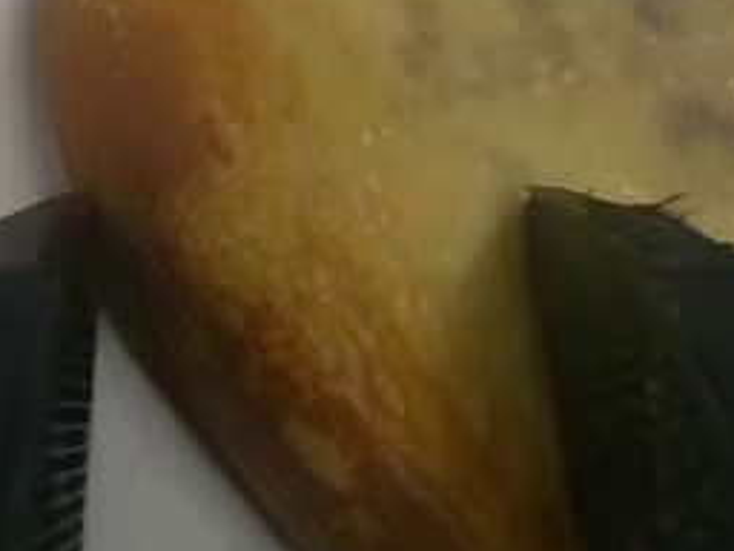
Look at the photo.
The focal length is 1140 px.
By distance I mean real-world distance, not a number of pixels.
Point 723,345 to point 308,342, how far? Tell me briefly.
The Euclidean distance from point 723,345 to point 308,342 measures 0.030 meters.
So how far away from us is point 723,345 in this picture? Answer in a sentence.
The estimated depth of point 723,345 from the camera is 0.084 meters.
Can you tell how far point 414,231 is from the camera? Tell me briefly.
The distance from the camera to point 414,231 is 0.097 meters.
Find the distance between point 239,291 and point 477,239. Tell me briefly.
Between point 239,291 and point 477,239, the distance is 0.022 meters.
What's the distance from my viewpoint to point 431,314? Tell me briefly.
Point 431,314 appears at a camera distance of 0.094 meters.
What's the spatial distance between point 414,231 and point 431,314? Tell me briefly.
The distance of point 414,231 from point 431,314 is about 0.007 meters.
From this vantage point, how far off is point 477,239? Tell me briefly.
Along the camera's viewing axis, point 477,239 is 0.100 meters out.
Find the distance between point 239,291 and the camera. Answer in a sentence.
In this image, the depth of point 239,291 is roughly 0.090 meters.
